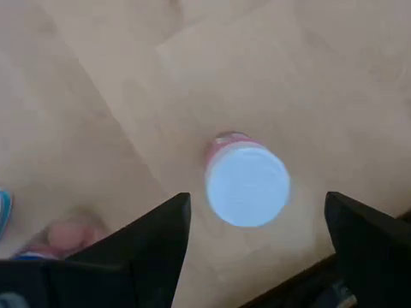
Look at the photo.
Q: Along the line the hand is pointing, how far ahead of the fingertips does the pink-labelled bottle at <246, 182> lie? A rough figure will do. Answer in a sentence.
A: Projected onto the approach axis, the distance from the fingertips to the pink-labelled bottle at <246, 182> comes to 2cm.
